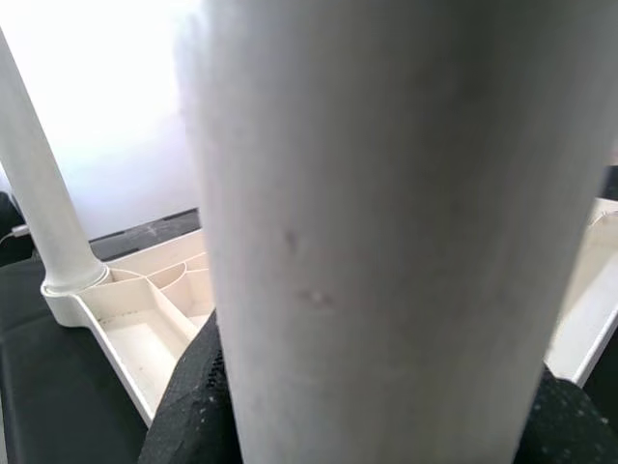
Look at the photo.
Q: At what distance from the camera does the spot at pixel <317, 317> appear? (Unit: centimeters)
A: 5.1
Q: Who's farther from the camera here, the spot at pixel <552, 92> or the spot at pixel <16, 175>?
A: spot at pixel <16, 175>
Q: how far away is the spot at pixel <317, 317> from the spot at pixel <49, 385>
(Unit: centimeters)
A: 30.9
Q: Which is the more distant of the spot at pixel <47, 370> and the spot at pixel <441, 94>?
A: spot at pixel <47, 370>
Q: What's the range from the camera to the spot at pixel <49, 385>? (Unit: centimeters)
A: 27.7
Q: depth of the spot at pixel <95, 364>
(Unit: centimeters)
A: 29.1
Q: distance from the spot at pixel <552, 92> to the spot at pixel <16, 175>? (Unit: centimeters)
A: 39.6
